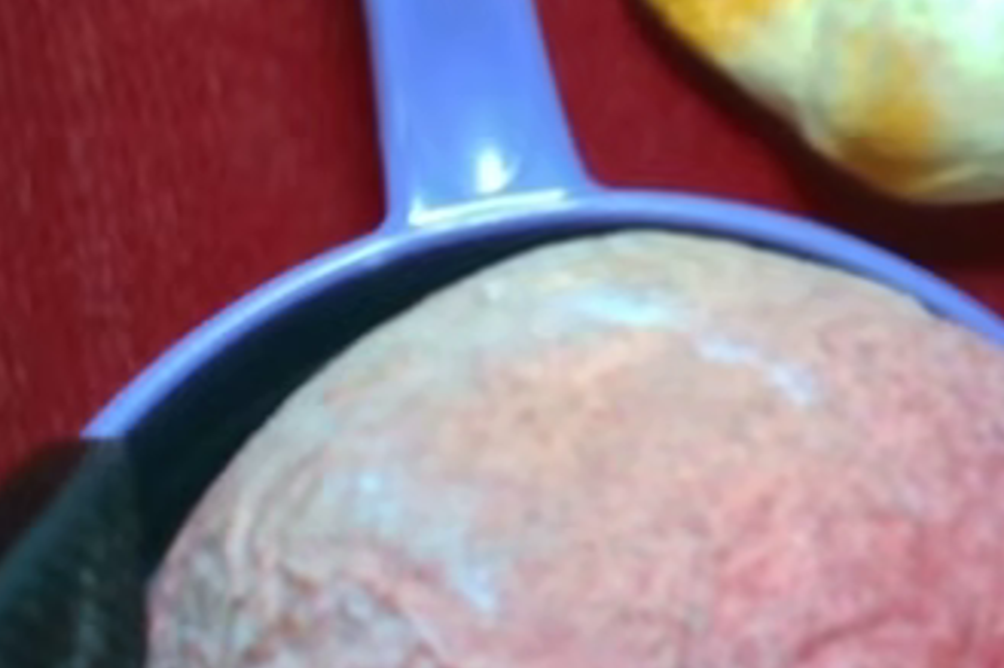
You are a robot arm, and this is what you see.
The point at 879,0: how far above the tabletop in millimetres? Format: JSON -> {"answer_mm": 24}
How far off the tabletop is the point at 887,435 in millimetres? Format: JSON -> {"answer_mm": 145}
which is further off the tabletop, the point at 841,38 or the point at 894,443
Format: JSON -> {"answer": "point at 894,443"}
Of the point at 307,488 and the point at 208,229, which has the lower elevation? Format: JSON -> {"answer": "point at 208,229"}
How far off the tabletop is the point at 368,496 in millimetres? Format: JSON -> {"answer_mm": 142}
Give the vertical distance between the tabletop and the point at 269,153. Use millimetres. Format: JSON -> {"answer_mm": 0}
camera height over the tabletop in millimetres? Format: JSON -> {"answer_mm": 239}
